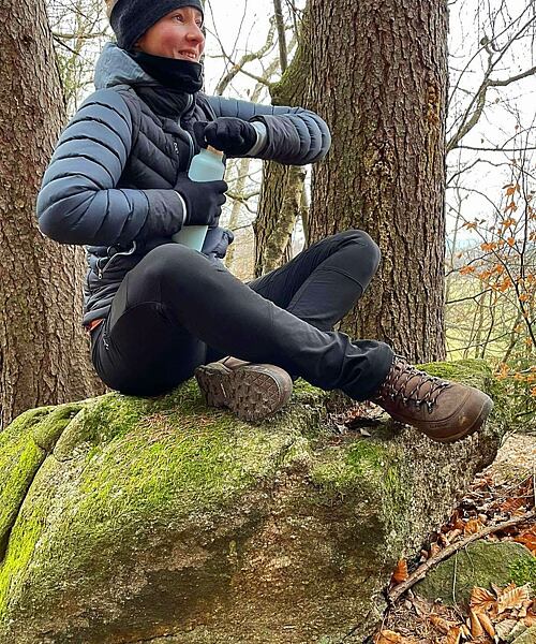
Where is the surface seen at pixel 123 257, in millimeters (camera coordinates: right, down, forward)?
(-562, -253, 2461)

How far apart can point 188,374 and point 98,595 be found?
0.88m

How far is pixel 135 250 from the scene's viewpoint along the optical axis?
2.43 metres

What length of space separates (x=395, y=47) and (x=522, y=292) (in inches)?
123

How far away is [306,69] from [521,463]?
347cm

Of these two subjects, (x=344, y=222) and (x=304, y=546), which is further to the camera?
(x=344, y=222)

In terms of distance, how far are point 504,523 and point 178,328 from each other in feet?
6.48

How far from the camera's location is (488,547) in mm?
2836

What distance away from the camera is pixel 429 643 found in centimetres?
247

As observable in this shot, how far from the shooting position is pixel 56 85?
180 inches

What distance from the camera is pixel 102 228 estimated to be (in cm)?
209

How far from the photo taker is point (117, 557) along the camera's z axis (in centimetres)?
222

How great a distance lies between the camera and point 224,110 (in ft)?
9.37

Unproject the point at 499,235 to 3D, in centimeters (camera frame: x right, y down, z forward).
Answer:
(210, -78, 574)

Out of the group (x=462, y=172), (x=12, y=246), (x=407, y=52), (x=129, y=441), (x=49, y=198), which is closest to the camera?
(x=49, y=198)

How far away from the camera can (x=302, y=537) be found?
2.28m

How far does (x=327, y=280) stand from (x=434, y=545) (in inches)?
56.5

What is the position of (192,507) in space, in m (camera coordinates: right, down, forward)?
(-0.26, 0.64, 2.19)

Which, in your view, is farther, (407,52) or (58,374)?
(58,374)

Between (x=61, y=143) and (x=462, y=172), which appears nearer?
(x=61, y=143)

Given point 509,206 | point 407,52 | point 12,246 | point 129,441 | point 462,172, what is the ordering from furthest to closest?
point 462,172
point 509,206
point 12,246
point 407,52
point 129,441

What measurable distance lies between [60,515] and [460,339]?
291 inches

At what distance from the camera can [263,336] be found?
219cm
